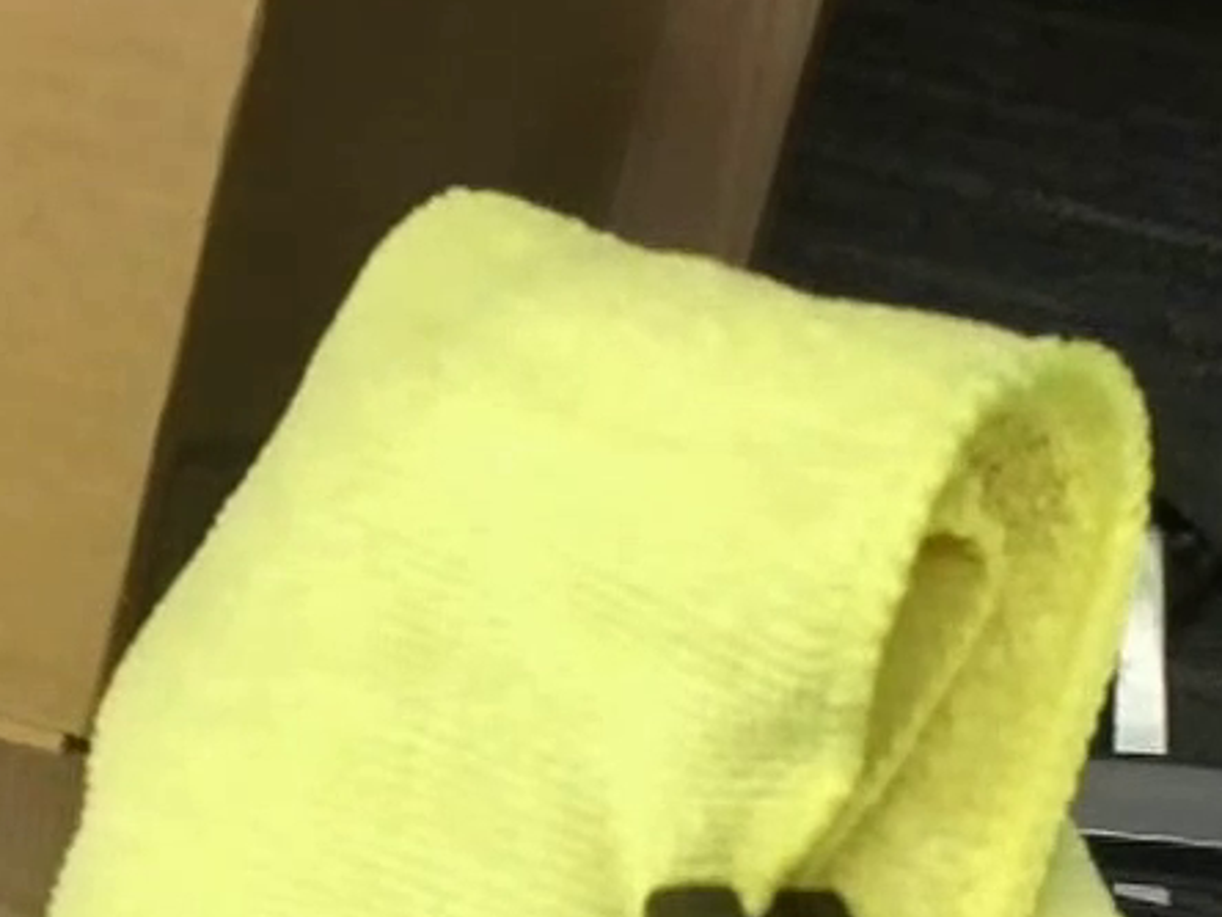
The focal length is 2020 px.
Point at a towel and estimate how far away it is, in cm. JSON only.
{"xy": [642, 618], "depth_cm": 16.2}
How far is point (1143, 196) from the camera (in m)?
1.142
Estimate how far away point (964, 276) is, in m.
1.178
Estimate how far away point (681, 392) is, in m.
0.167
